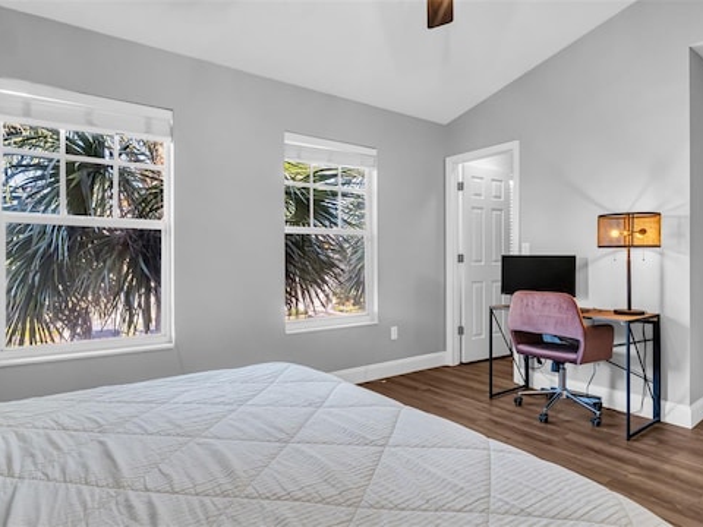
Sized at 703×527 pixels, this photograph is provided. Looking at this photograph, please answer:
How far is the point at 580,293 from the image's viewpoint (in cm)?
353

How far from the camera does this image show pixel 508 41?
138 inches

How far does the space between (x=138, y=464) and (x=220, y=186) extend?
8.29 feet

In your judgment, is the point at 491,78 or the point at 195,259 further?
the point at 491,78

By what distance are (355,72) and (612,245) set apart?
2309mm

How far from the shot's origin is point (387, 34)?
3.34 meters

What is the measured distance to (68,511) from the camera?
35.7 inches

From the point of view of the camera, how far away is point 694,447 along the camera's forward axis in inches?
103

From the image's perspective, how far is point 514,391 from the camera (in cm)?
375

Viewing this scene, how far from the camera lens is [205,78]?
330cm

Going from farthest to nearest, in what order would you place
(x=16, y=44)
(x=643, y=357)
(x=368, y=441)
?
(x=643, y=357) → (x=16, y=44) → (x=368, y=441)

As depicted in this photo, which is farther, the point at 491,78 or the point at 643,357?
the point at 491,78

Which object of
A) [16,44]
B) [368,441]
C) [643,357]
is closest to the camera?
[368,441]

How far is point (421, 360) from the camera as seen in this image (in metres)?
4.51

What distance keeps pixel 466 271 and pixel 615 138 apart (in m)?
1.88

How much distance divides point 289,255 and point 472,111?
224cm

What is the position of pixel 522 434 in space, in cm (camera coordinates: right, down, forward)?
(107, 107, 286)

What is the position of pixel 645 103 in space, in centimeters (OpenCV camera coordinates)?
(204, -111, 313)

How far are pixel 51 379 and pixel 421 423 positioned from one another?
2.46 metres

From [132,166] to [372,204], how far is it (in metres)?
1.99

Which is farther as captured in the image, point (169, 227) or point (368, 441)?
point (169, 227)

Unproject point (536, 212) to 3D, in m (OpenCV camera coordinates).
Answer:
(1.56, -0.42, 3.82)

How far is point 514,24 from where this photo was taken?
3.34m
